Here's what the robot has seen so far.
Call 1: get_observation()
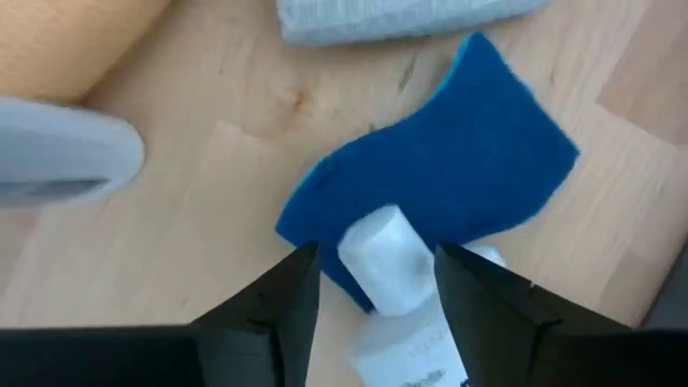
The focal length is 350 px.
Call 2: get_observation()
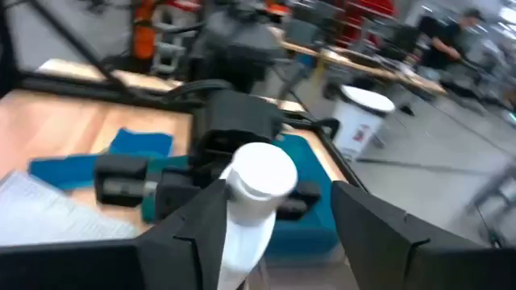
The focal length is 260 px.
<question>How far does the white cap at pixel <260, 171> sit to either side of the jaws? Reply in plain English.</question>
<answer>In the left-right direction, the white cap at pixel <260, 171> is displaced from the claw by 0.010 metres left.</answer>
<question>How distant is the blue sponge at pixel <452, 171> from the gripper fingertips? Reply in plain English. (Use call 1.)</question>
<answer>The distance separating the blue sponge at pixel <452, 171> from the fingertips is 0.045 metres.</answer>
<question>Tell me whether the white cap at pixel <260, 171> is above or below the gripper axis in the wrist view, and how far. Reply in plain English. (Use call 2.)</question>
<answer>In the gripper frame, the white cap at pixel <260, 171>'s up/down displacement from the approach line is 0.009 metres up.</answer>
